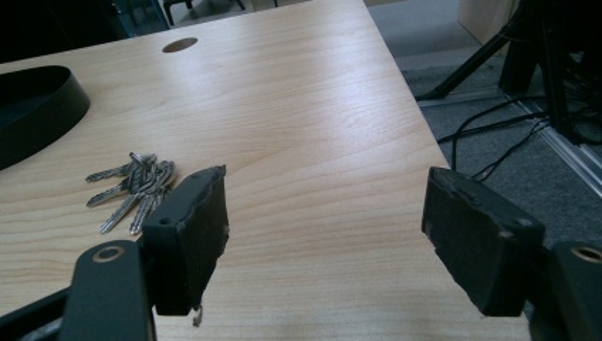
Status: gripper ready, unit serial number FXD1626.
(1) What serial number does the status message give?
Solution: The serial number is FXD1626.
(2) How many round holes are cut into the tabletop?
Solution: There is one round hole in the tabletop.
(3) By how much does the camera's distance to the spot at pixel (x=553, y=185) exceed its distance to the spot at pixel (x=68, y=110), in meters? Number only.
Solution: 0.547
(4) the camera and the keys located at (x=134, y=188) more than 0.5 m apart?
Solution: No
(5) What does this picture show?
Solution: A light wooden table with a bunch of metal keys and part of a black round-edged object on it, seen between two dark gripper fingers, with cables on the grey floor beyond.
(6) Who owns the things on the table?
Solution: I can't tell from the photo.
